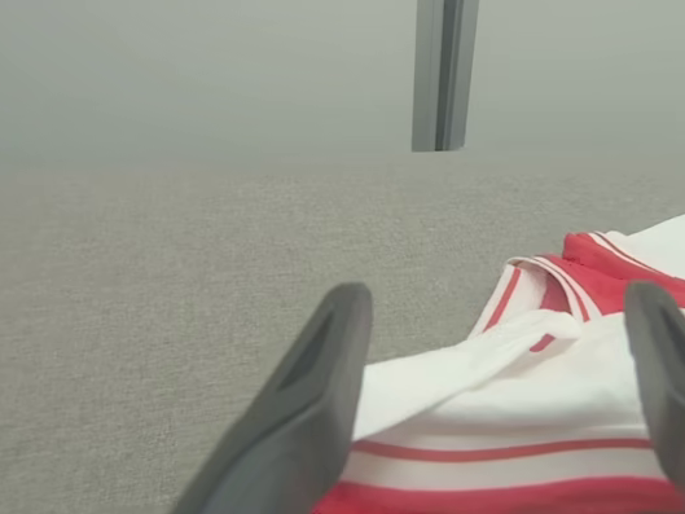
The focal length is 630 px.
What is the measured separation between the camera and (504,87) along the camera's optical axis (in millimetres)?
734

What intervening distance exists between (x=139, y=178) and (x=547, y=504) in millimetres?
312

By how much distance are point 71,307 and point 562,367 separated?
20.5cm

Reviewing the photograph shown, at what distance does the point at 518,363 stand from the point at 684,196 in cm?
25.4

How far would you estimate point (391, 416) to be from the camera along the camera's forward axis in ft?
0.647

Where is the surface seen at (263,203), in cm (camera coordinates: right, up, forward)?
(-4.2, 3.0, 38.2)

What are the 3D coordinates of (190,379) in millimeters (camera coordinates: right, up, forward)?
(-54, -45, 255)

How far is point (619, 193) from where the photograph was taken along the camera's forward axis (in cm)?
38.7

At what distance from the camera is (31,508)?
0.214 meters

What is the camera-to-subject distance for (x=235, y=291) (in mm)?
301

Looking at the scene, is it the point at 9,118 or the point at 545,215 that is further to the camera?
the point at 9,118

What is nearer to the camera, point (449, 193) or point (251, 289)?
point (251, 289)

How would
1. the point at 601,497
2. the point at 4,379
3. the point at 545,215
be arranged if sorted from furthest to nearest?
the point at 545,215 → the point at 4,379 → the point at 601,497

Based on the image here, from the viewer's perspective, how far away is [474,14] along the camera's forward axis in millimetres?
688

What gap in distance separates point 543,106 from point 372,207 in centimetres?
46.7

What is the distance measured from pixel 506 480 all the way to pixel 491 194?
0.748ft

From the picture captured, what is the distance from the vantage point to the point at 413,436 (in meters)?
0.197

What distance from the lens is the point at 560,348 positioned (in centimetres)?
21.1

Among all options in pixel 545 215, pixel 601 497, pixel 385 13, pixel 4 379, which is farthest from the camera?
pixel 385 13

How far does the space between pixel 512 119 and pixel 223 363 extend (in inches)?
23.31

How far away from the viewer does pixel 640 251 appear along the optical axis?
12.24 inches

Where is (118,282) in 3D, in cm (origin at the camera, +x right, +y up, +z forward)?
(-9.5, -1.1, 31.1)

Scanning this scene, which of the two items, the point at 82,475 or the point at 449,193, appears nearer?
the point at 82,475
